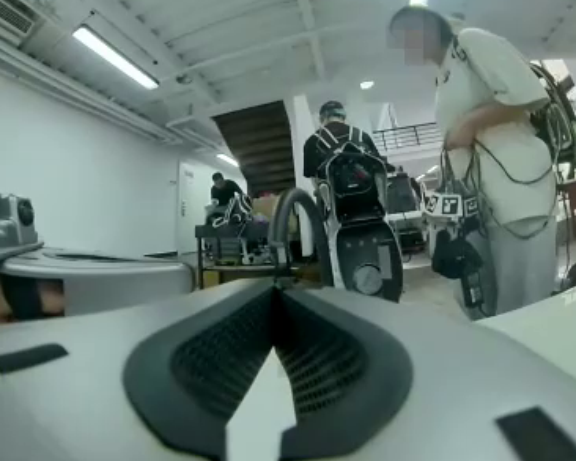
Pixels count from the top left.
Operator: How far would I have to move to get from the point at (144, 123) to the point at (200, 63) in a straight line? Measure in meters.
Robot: roughly 1.70 metres
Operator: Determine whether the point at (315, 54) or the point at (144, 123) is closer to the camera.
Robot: the point at (315, 54)
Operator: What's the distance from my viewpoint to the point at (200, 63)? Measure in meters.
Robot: roughly 2.09 metres
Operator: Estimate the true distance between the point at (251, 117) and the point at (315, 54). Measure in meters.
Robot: roughly 1.76 metres
